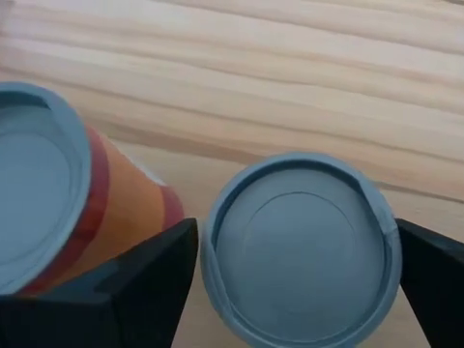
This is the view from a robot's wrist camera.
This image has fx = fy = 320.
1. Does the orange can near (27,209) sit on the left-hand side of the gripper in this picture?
Yep
